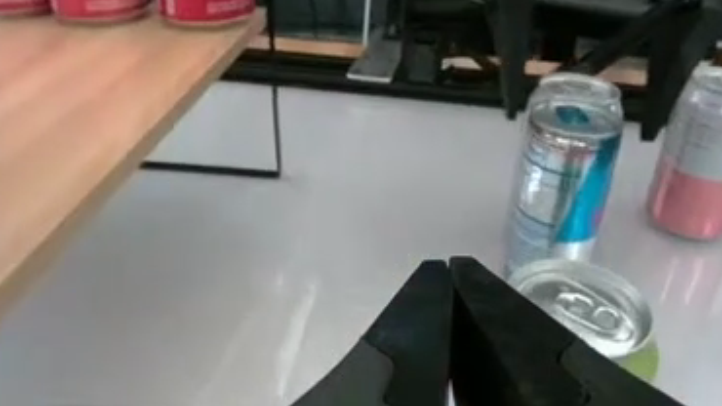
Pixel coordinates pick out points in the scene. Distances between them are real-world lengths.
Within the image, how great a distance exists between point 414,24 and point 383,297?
0.36 meters

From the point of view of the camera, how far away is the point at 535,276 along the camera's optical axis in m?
0.25

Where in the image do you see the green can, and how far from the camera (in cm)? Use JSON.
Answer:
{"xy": [582, 303], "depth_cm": 23.6}

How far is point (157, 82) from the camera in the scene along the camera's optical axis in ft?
1.11

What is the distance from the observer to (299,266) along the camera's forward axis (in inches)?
17.61

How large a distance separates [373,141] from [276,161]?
3.89 inches

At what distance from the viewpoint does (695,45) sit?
0.32 m

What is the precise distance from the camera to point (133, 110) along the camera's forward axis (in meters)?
0.31

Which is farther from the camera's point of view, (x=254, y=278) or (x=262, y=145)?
(x=262, y=145)

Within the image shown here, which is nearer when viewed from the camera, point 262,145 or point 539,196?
point 539,196

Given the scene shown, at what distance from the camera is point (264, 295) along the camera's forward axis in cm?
42.1

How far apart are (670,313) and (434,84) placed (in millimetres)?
374

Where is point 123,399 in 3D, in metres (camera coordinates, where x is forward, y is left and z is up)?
(0.348, 0.127, -0.105)

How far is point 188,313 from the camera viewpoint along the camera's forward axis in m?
0.41

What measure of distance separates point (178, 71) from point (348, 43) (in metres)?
0.49

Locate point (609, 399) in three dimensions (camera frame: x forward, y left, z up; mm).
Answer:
(61, -24, -19)

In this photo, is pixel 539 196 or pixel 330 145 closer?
pixel 539 196

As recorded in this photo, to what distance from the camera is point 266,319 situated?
15.85 inches
